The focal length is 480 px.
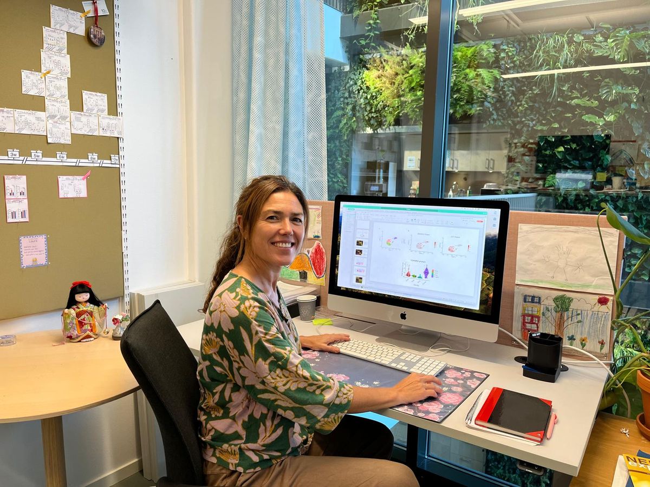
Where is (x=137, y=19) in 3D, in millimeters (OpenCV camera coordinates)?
(-770, -923, 1964)

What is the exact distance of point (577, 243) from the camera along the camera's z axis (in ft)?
4.64

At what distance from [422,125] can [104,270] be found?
4.65ft

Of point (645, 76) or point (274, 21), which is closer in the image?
point (645, 76)

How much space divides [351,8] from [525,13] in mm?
812

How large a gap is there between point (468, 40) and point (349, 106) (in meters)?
0.63

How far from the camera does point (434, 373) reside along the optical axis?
1276 millimetres

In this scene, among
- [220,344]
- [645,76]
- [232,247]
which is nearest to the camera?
[220,344]

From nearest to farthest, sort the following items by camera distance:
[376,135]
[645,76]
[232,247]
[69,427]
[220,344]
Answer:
[220,344] → [232,247] → [645,76] → [69,427] → [376,135]

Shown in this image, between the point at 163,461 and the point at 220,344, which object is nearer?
the point at 220,344

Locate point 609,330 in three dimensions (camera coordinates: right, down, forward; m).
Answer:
(0.82, 0.25, 1.37)

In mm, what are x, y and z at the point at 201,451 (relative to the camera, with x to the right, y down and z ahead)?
(-286, 482, 1108)

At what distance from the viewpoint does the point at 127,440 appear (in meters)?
2.08

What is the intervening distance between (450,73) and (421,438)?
63.1 inches

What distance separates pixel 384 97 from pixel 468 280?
1100mm

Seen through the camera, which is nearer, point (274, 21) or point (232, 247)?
point (232, 247)

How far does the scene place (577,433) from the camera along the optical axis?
40.0 inches

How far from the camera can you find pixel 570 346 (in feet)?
4.58

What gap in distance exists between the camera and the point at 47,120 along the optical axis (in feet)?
5.59

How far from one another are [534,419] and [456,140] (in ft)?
4.04

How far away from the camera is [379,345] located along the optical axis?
4.91 feet

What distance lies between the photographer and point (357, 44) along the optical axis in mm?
2246

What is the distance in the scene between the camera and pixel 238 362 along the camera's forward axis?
106 cm
